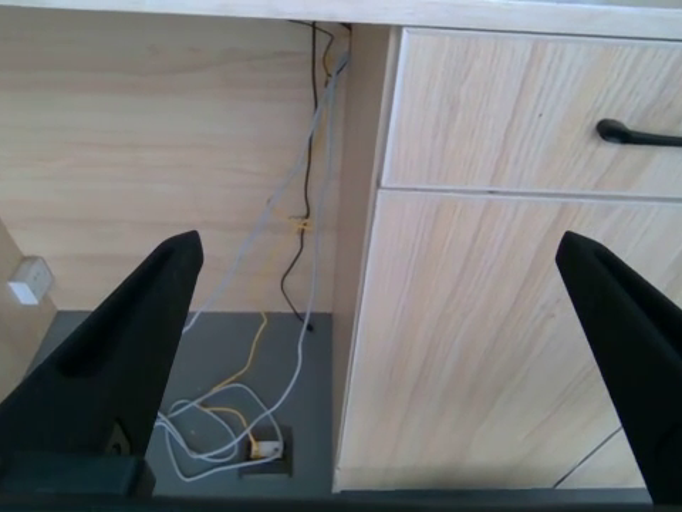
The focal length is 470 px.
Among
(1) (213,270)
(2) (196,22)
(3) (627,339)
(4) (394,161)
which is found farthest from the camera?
(1) (213,270)

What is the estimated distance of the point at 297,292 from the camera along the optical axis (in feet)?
3.90

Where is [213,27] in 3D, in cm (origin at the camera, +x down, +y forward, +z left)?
(-35.6, 76.6, 19.8)

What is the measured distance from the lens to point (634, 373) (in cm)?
9.9

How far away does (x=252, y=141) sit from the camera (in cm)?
89.7

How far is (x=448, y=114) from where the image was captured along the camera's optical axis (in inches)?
13.45

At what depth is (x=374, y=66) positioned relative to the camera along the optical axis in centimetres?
38.9

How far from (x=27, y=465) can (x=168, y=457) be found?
1.07m

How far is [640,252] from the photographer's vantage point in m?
0.45

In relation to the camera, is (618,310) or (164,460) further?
(164,460)

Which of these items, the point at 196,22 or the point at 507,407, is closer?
the point at 507,407

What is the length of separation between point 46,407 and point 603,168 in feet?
1.33

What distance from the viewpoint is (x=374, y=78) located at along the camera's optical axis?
0.39 meters

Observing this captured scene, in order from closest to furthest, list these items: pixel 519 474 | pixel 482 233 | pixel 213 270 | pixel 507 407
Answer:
pixel 482 233, pixel 507 407, pixel 519 474, pixel 213 270

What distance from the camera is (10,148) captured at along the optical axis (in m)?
0.91

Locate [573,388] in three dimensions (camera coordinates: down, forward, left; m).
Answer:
(0.180, 0.631, -0.312)

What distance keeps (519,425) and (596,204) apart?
43.1 centimetres

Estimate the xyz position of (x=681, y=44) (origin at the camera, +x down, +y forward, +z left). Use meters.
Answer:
(-0.137, 0.311, -0.221)

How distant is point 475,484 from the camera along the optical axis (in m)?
0.88

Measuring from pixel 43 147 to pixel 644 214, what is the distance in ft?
3.19

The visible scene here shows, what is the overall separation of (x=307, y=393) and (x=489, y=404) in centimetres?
54.1

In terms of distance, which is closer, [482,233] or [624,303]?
[624,303]

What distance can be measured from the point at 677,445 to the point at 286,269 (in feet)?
3.49
